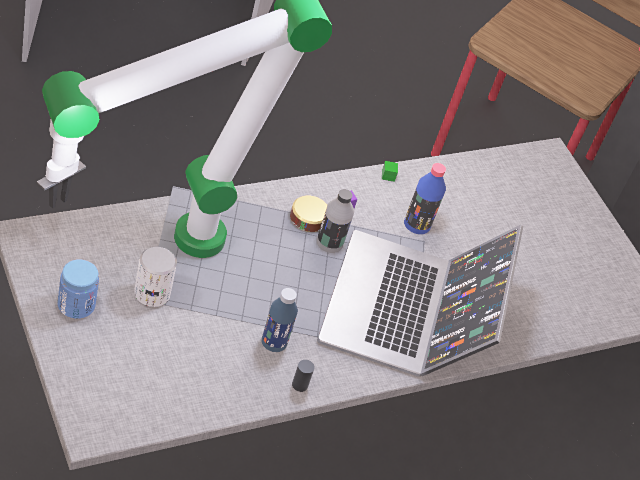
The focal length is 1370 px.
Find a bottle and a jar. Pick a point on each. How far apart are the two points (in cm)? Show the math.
Bottle: pixel (280, 321), depth ≈ 270.2 cm
Jar: pixel (78, 289), depth ≈ 265.7 cm
Gap across the image ≈ 39.6 cm
Depth gap = 270.2 − 265.7 = 4.5 cm
Total distance = √(gap across the image² + depth gap²) = √(39.6² + 4.5²) = 39.9 cm
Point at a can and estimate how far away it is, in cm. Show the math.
Position in the image: (308, 213)
Opposite edges: (292, 208), (322, 217)
Size in the image = √((322 − 292)² + (217 − 208)²) = 31 px
Actual size ≈ 6.8 cm
Distance = focal length × actual size ÷ size in the image = 1370 × 6.8 ÷ 31 = 300.5 cm
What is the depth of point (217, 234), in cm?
290.5
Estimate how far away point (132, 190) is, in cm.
394.1
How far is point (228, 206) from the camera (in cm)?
280.8
